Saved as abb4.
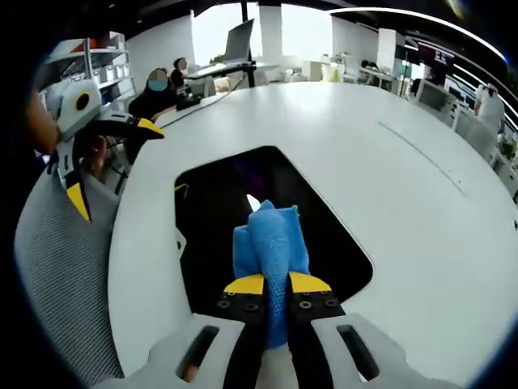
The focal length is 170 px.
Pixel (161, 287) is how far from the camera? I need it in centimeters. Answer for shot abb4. 12.5 cm
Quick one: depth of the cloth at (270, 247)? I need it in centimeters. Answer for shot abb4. 11.7 cm
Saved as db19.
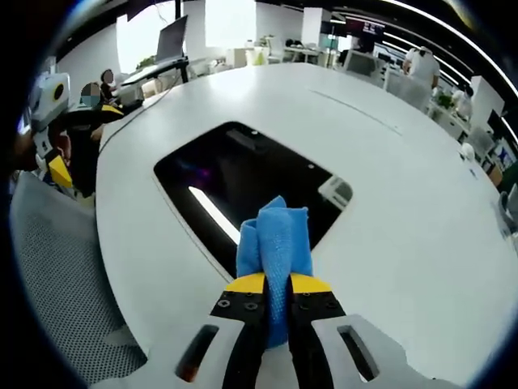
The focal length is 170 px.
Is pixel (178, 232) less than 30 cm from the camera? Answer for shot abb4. yes
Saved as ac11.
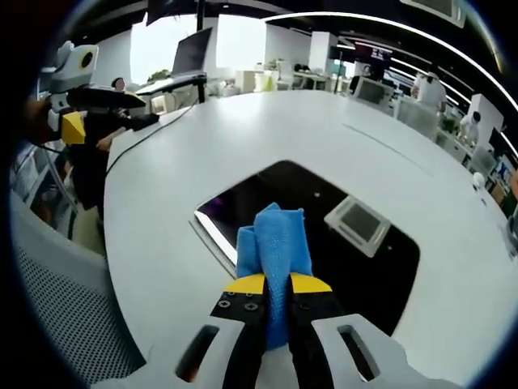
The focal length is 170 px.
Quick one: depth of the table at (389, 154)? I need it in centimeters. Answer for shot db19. 24.7 cm
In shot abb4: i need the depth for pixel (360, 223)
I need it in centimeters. 16.0 cm
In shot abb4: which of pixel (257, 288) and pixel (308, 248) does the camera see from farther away pixel (308, 248)
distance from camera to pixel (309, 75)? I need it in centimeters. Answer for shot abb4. 348.9 cm
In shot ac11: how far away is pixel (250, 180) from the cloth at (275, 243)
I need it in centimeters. 11.5 cm
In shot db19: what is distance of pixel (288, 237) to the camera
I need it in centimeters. 12.3 cm
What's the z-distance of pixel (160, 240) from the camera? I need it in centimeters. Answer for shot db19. 14.5 cm
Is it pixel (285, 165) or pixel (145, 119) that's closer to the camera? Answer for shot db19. pixel (285, 165)
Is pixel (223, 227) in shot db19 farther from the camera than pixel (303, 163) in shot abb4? no
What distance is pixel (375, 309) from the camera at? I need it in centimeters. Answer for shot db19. 10.8 cm
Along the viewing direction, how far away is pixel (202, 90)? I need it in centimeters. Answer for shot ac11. 72.8 cm
